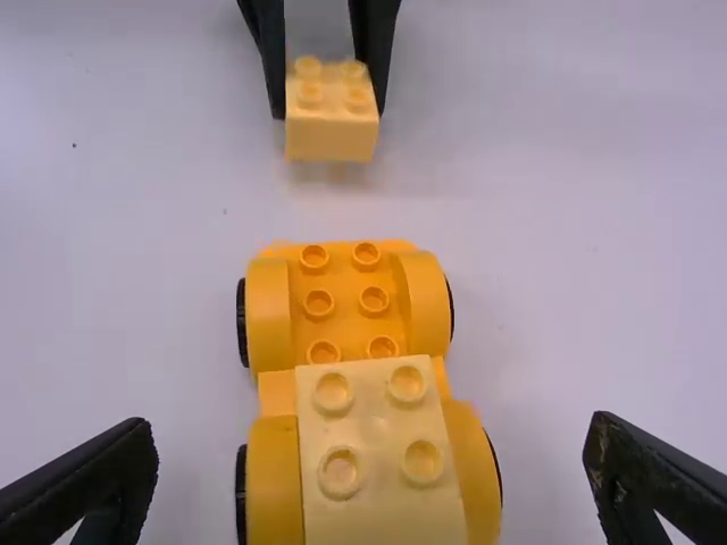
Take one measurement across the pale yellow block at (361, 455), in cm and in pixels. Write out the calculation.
Physical size ≈ 3.1 cm
Endpoints: (301, 460), (450, 449)
Apparent size = sqrt((450 - 301)^2 + (460 - 449)^2) = 149 px
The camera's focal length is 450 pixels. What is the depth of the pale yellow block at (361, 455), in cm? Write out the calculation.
Depth = focal length * physical size / apparent size = 450 * 3.1 / 149 = 9.4 cm
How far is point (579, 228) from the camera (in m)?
0.186
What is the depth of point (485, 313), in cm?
15.9
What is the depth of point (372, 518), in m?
0.085
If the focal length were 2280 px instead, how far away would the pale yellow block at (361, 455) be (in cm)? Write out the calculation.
Depth = focal length * physical size / apparent size = 2280 * 3.1 / 149 = 47.4 cm
